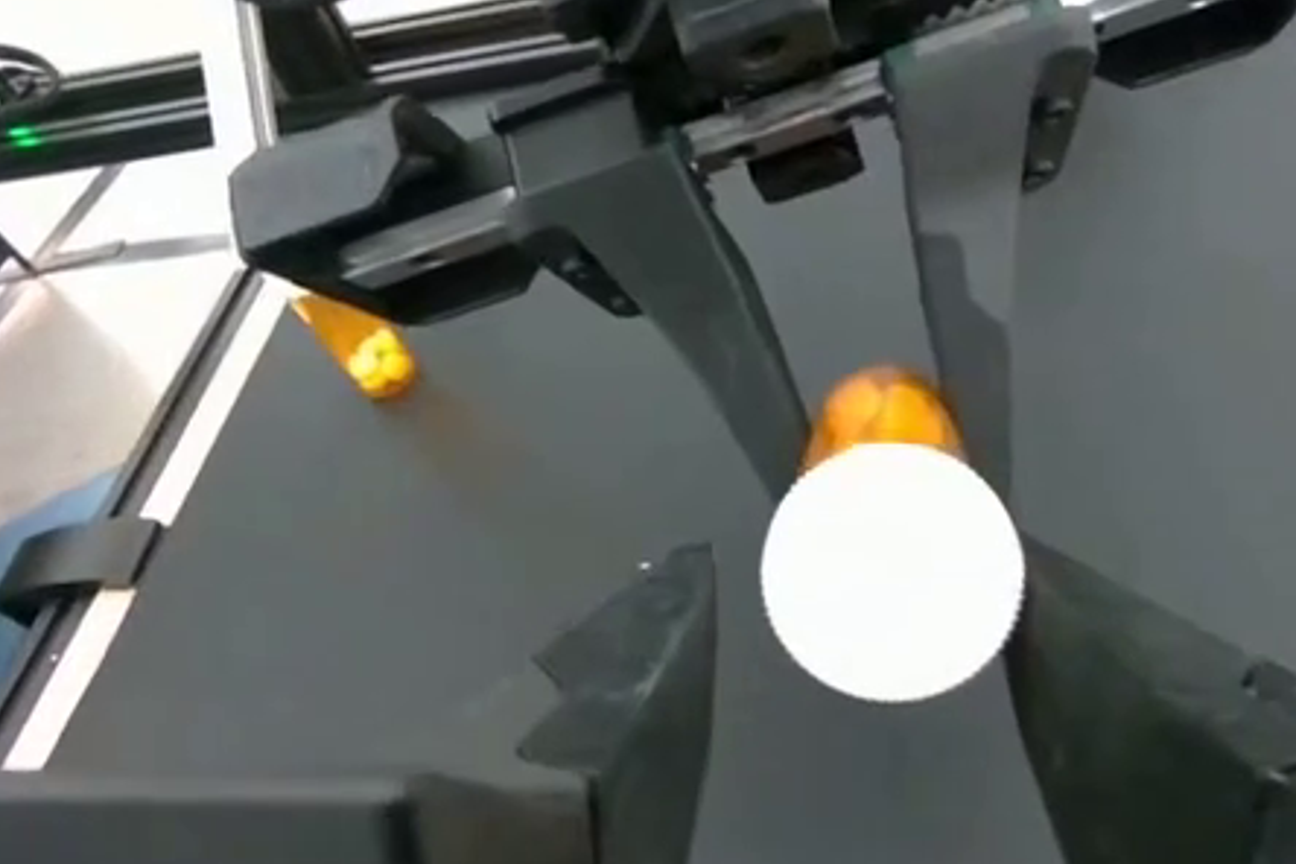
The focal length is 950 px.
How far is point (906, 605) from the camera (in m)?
0.088
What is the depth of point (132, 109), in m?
0.517
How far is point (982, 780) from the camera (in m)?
0.225
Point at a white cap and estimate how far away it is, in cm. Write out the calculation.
Location: (891, 564)
Opposite edges: (763, 573), (1023, 573)
Apparent span = 1023 - 763 = 260 px
Physical span: about 2.4 cm
Depth = focal length * physical span / apparent span = 950 * 2.4 / 260 = 8.8 cm
